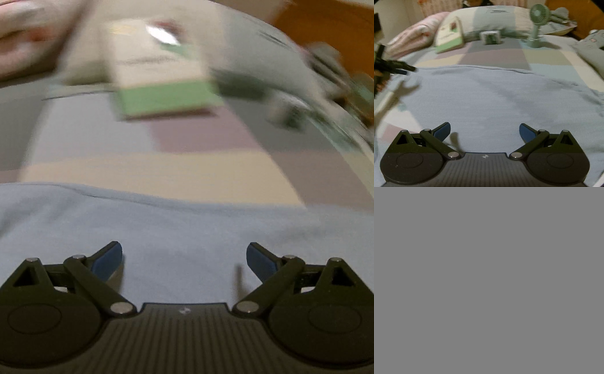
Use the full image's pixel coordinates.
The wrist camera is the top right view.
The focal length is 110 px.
[INFO] the green-edged packet at pixel (449, 38)/the small patterned box at pixel (491, 37) farther from lens: the green-edged packet
[INFO] lens-to-pink quilt at pixel (415, 34) distance: 637 millimetres
[INFO] range to the patchwork bedspread at pixel (496, 56): 358 millimetres
[INFO] depth margin the green fan at pixel (538, 24) over the surface at (469, 92): 76 millimetres
[INFO] the long pillow at pixel (489, 18) z distance from camera: 471 millimetres
[INFO] the surface at (507, 28) z distance from camera: 455 millimetres
[INFO] less depth (the surface at (453, 51) vs the surface at (463, 95)): the surface at (463, 95)
[INFO] the surface at (418, 58) vs the surface at (485, 147) nearer camera: the surface at (485, 147)
